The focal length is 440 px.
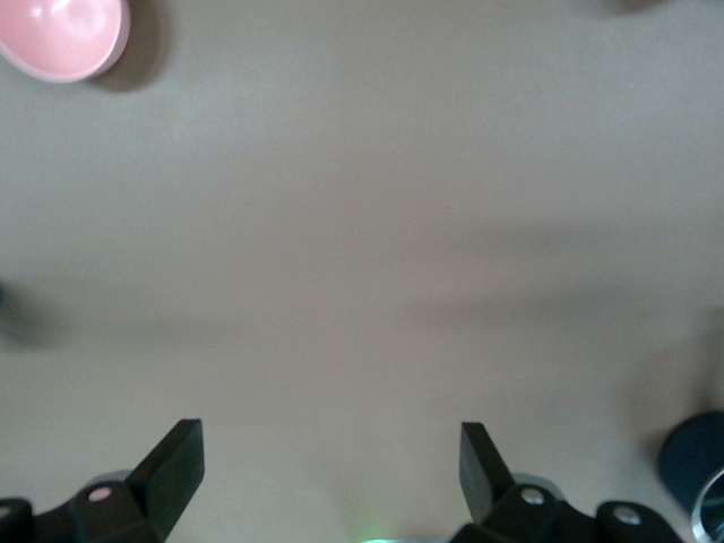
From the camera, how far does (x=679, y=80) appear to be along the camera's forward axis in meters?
0.463

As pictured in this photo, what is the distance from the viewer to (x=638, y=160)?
0.487 meters

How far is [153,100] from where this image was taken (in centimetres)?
48.3

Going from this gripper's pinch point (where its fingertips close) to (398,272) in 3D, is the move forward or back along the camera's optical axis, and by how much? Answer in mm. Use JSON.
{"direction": "forward", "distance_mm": 369}

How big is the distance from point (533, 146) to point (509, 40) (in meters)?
0.114

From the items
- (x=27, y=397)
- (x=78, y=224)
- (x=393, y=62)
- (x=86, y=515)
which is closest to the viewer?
(x=86, y=515)

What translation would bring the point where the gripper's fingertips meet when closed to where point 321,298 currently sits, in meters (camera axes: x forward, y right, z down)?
(0.380, -0.043, -0.029)

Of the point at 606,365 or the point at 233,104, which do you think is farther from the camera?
the point at 606,365

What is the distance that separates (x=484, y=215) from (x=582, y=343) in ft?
0.693

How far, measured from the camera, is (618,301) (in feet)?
1.754

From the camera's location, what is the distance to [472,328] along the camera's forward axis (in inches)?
21.67

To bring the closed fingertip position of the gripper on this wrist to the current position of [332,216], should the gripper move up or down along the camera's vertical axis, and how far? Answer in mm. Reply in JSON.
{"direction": "up", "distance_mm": 126}

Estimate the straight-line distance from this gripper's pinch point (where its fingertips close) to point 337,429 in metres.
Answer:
0.462

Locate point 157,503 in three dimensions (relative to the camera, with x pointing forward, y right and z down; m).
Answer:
(0.117, -0.056, 0.062)

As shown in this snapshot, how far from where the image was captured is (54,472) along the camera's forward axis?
2.073 feet

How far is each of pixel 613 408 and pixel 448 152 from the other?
40.5 cm

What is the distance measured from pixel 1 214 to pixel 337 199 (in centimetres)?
40.9

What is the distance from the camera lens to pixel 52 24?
1.486ft

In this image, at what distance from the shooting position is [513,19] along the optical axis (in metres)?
0.451

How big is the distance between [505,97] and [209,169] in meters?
0.340

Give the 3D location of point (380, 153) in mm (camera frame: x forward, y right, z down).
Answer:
(493, 18, -135)

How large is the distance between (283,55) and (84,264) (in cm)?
35.1

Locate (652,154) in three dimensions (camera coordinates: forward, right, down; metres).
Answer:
(0.485, 0.321, -0.133)

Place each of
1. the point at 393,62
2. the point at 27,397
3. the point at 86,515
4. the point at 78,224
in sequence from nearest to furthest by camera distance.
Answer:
1. the point at 86,515
2. the point at 393,62
3. the point at 78,224
4. the point at 27,397

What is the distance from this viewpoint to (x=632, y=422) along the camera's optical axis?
1.911 ft

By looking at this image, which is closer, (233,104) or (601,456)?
(233,104)

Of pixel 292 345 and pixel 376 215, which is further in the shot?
pixel 292 345
